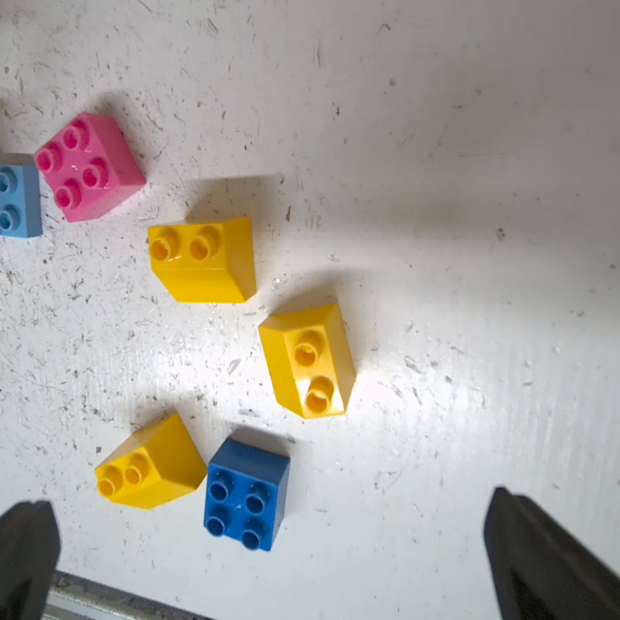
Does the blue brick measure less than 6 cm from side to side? Yes
